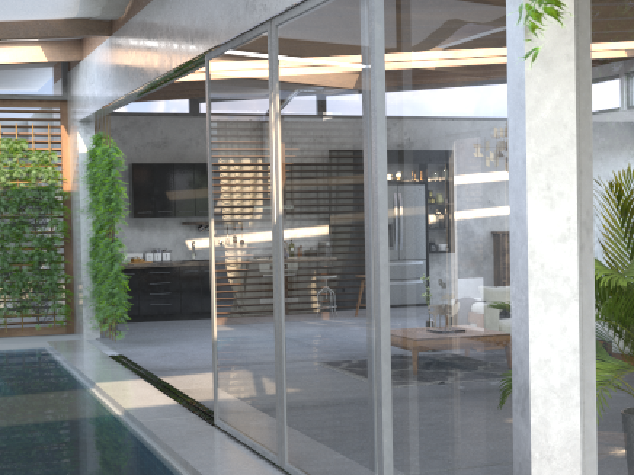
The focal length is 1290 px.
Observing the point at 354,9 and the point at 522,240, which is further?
the point at 354,9

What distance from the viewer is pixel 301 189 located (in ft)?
24.2

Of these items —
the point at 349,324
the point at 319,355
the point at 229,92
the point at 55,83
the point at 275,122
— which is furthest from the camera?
the point at 55,83

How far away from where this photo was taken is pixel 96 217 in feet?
53.6

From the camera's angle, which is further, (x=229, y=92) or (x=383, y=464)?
(x=229, y=92)

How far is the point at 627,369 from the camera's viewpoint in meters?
4.81

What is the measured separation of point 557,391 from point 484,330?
0.62 meters

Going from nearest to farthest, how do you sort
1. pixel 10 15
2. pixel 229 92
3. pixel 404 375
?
pixel 404 375 → pixel 229 92 → pixel 10 15

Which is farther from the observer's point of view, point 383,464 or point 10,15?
point 10,15

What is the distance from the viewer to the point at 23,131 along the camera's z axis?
2306 cm

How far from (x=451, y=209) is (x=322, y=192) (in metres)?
1.59

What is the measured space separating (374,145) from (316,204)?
3.35ft

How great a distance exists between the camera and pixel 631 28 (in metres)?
4.80

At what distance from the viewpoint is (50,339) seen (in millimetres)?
16918

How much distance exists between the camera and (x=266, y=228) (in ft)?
26.7

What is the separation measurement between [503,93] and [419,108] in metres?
0.90

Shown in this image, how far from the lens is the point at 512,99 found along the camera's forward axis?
4707mm

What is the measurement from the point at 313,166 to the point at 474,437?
228 centimetres

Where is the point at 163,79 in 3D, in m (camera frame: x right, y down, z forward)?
(-1.31, -1.36, 11.38)

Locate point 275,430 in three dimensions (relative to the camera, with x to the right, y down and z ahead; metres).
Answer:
(-0.25, 1.20, 8.06)

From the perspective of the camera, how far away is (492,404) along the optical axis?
17.0 ft

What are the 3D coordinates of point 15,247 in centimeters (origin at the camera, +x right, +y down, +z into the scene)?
(-387, 14, 1729)

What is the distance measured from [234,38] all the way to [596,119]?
14.3 ft
